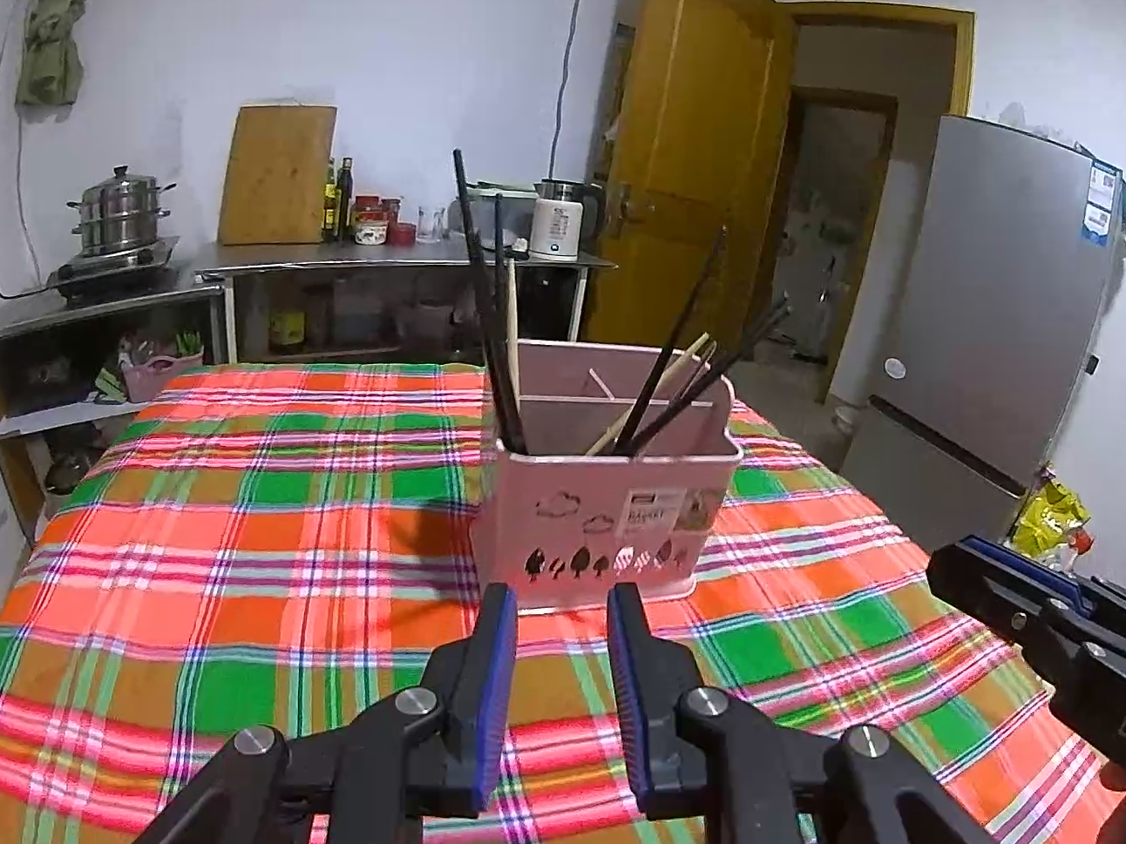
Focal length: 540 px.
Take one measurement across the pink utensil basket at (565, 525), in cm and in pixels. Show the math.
Actual size: about 17.2 cm
Opposite edges: (594, 605), (621, 347)
Apparent size = sqrt((621 - 594)^2 + (605 - 347)^2) = 259 px
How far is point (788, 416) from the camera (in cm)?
276.2
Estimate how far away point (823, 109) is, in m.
2.821
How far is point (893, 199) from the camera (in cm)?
238.2
